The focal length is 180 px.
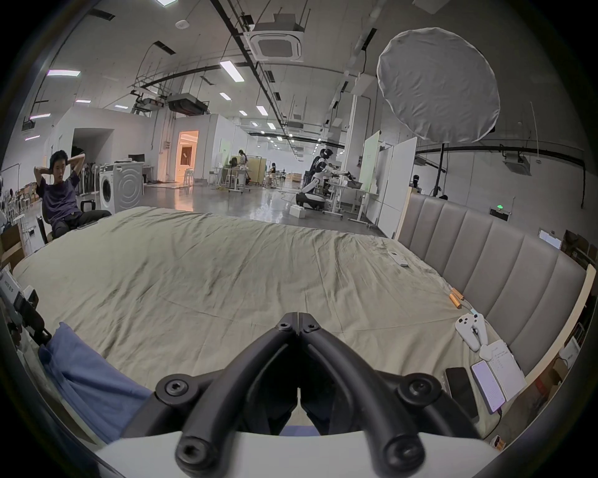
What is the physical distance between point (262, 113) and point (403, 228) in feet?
25.247

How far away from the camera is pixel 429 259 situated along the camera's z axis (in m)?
0.744

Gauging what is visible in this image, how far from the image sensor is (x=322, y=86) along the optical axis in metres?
4.979

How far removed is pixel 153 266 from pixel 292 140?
7.409m

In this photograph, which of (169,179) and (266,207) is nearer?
(266,207)

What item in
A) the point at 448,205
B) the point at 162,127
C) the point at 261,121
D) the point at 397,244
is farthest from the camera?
the point at 261,121

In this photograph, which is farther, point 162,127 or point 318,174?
point 162,127

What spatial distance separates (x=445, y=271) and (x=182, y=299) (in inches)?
38.72

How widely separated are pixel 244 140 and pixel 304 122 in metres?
2.709

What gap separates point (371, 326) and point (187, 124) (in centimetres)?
847.6

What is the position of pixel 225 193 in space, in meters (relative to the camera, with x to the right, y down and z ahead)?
(-2.226, -1.388, 4.933)

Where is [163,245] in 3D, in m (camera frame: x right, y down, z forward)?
(-0.514, 0.022, 0.544)

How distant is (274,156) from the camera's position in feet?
22.199

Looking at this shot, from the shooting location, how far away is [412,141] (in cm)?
208.6

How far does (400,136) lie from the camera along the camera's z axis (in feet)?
18.562

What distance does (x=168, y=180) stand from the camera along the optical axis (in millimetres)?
5851

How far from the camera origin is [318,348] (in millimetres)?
67

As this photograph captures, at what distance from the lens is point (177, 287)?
37.0 cm

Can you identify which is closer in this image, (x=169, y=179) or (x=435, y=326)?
(x=435, y=326)

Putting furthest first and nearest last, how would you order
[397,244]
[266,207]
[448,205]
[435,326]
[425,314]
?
[266,207], [397,244], [448,205], [425,314], [435,326]

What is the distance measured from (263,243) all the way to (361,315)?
0.481 m

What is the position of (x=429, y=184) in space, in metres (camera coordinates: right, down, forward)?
(6.267, -2.644, 6.796)

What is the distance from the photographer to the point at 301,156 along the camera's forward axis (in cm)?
673.7
